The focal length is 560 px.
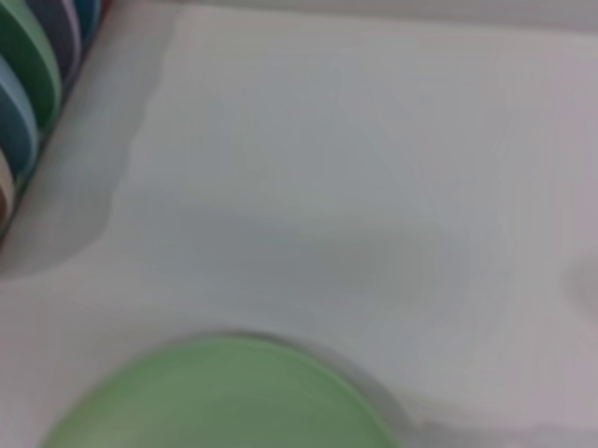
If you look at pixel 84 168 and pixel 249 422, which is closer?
pixel 249 422

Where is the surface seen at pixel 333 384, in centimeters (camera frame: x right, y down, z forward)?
(1.5, 8.5, 30.4)

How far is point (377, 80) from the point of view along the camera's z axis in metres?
0.401

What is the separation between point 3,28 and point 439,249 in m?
0.279

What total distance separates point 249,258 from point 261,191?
4.6 centimetres

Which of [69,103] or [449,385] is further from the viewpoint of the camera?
[69,103]

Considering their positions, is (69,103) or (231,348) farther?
(69,103)

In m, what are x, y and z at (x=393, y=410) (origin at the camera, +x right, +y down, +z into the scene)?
(0.047, 0.099, 0.305)

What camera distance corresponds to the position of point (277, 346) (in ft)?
1.039

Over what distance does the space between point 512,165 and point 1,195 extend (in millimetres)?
305

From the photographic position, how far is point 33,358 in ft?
1.132

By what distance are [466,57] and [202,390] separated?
0.283 m

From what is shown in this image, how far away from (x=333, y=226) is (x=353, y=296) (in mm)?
47

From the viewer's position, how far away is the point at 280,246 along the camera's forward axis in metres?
0.355

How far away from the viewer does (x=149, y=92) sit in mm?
425

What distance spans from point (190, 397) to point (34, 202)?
0.619 ft

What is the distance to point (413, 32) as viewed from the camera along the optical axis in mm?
413

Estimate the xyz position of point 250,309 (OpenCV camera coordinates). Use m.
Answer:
(-0.033, 0.051, 0.343)

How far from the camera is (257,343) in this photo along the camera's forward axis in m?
0.319

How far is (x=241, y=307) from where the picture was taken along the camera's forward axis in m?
0.344

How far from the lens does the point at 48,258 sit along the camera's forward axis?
0.376 m
